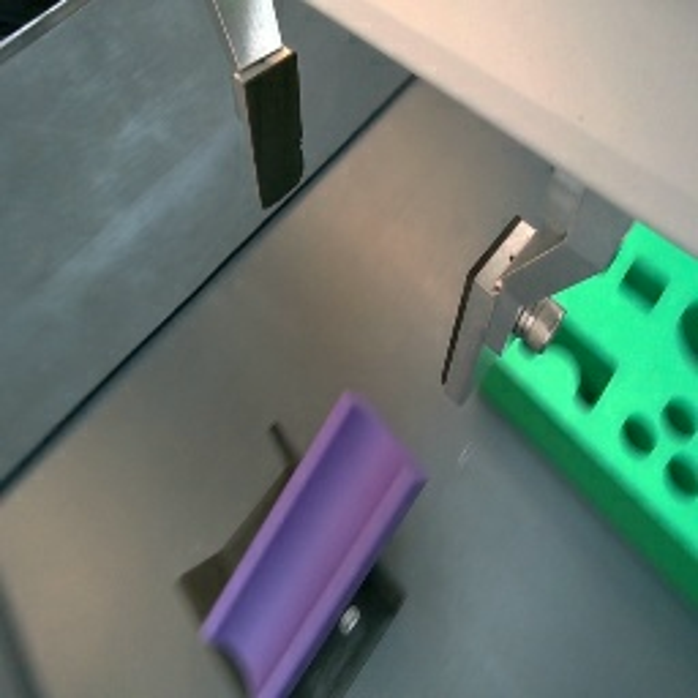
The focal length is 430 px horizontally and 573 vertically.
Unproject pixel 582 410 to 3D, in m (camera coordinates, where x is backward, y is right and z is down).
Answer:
(-0.304, 0.173, 0.033)

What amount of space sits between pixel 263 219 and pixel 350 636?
30.5 centimetres

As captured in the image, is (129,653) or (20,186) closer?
(129,653)

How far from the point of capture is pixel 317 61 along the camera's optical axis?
1.501 ft

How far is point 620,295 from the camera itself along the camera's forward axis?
13.18 inches

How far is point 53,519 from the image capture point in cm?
35.6

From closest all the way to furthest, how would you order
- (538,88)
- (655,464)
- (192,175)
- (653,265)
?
(538,88) → (655,464) → (653,265) → (192,175)

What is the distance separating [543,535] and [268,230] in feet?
1.085

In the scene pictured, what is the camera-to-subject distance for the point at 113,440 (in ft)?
1.238

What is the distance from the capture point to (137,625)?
322mm

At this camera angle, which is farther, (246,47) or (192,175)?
(192,175)

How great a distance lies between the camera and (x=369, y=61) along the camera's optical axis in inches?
19.05

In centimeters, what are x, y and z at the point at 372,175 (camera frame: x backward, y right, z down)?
(-46.3, 3.4, -14.2)

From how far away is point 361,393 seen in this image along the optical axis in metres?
0.376

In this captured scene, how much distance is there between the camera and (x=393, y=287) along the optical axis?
1.349ft

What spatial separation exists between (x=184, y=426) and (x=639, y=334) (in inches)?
14.82

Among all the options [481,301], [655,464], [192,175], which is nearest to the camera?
[481,301]

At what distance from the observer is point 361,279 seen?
16.44 inches

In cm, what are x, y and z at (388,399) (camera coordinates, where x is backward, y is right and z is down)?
(-37.2, 4.1, 3.3)

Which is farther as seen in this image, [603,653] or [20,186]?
[20,186]

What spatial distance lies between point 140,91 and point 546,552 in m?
0.454

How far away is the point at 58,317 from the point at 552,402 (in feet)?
1.353

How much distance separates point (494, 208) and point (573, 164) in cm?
39.1
